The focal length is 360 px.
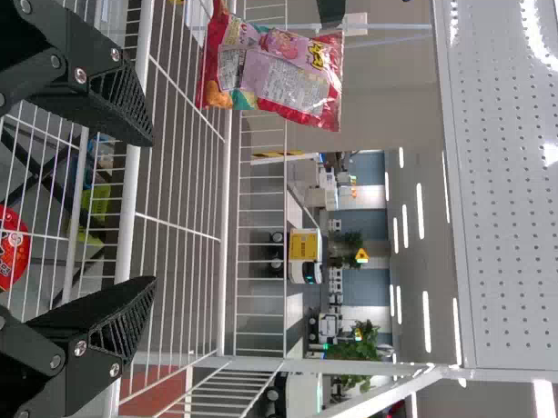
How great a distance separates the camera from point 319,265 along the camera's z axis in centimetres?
474.4

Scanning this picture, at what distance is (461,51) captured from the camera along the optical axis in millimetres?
552

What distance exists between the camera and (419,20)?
1.64 meters

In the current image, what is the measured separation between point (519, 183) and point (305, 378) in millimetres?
4307

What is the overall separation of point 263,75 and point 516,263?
17.30 inches

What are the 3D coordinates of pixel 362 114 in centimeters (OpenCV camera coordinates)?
(43.9, -49.6, 187.3)

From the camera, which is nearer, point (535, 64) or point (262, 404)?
point (535, 64)

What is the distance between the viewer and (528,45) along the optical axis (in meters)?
0.54

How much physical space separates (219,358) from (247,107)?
1.230ft

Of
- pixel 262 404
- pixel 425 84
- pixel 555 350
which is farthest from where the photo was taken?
pixel 262 404

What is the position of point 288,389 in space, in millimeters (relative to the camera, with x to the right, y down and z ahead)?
(110, 2182, 4294)

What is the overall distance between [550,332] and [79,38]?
23.11 inches

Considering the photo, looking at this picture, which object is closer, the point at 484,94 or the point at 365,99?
the point at 484,94

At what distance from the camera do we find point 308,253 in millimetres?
4800

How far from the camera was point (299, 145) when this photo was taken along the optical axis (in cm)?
230.0

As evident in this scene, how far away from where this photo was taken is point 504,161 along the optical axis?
511 millimetres

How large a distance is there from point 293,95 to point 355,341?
337.88 inches

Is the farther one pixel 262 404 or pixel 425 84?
pixel 262 404

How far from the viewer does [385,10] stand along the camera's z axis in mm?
1684

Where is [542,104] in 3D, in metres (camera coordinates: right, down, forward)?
(0.389, -0.155, 0.517)

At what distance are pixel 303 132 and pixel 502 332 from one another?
174.7 cm

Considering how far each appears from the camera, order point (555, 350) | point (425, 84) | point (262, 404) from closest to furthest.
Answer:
1. point (555, 350)
2. point (425, 84)
3. point (262, 404)

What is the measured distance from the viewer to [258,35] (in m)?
0.54
